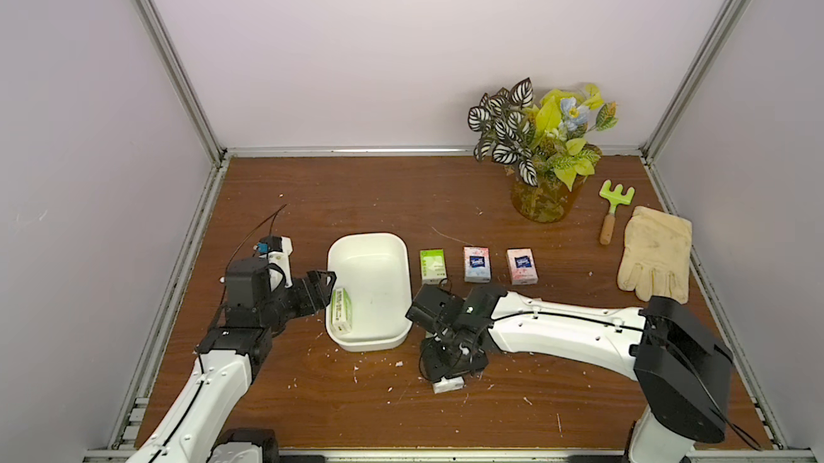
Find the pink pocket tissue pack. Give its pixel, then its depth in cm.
(521, 261), 98.4 cm
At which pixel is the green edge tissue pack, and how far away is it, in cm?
(341, 310), 89.1 cm
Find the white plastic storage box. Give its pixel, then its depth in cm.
(370, 302), 95.5 cm
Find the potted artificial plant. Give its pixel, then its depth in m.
(546, 148), 0.930 m
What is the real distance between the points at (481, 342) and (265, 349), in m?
0.30
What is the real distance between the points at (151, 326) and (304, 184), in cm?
46.2
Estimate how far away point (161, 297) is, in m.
1.03
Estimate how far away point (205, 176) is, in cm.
126.0
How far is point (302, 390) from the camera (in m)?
0.85
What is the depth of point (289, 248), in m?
0.80
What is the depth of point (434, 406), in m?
0.83
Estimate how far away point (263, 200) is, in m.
1.16
